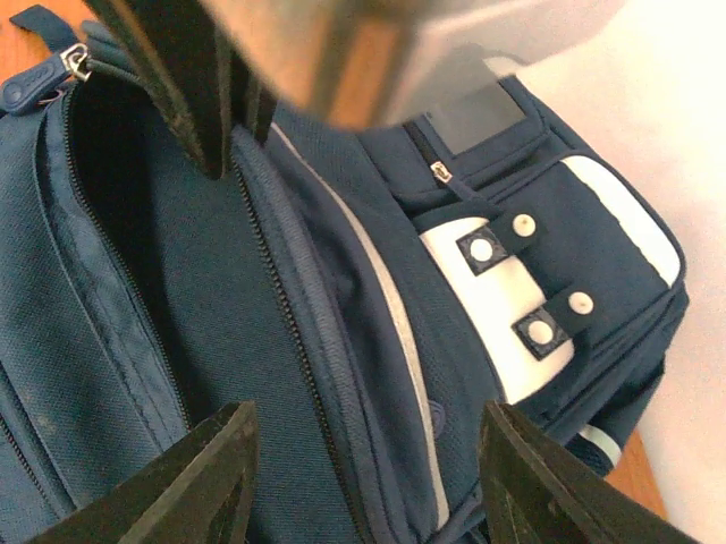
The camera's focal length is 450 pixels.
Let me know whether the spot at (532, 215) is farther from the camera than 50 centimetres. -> No
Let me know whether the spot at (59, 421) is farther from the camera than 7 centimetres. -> Yes
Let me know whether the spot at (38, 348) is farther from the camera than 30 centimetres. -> No
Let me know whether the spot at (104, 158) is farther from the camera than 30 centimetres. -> No
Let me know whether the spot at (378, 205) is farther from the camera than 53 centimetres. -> No
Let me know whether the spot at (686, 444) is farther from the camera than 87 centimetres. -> No
